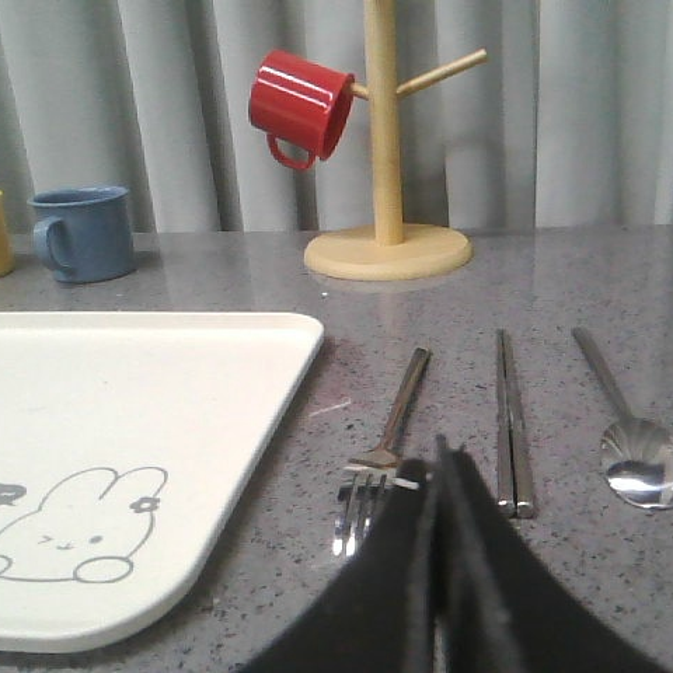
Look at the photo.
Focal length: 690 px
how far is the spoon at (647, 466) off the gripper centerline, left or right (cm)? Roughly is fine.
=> right by 9
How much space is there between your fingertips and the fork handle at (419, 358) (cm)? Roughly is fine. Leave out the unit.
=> 29
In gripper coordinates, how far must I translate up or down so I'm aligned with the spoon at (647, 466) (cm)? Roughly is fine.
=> down by 9
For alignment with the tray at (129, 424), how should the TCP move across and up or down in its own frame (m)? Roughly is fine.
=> left by 0.15 / down by 0.10
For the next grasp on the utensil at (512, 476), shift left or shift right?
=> right
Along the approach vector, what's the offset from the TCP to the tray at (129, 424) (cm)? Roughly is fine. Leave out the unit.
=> 21
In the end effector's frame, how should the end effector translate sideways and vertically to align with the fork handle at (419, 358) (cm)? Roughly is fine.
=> left by 1 / down by 9
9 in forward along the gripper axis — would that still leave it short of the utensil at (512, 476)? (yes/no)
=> No
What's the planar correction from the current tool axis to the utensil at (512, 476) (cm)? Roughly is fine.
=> right by 3 / down by 9
